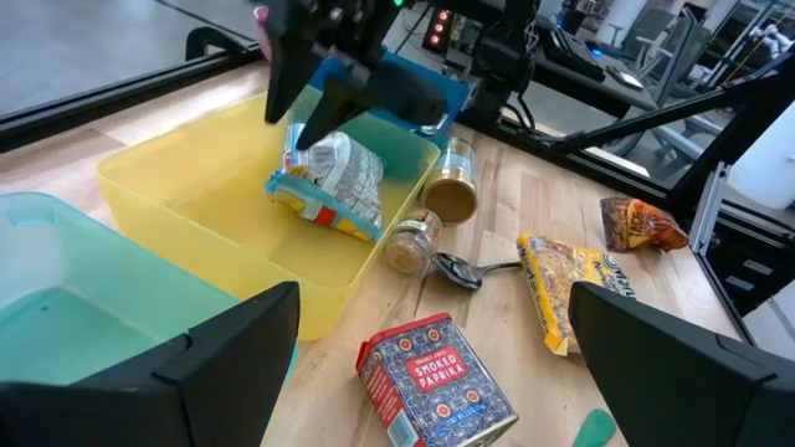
Query: After a horizontal flip of this frame, like a selfie preview, where would the yellow bin @ (183,181) appear: left or right?
Result: right
Query: Suppose the snack packet @ (327,179) stays put and the gripper edges left from the camera's view. Does the gap between them shrink?
Result: yes
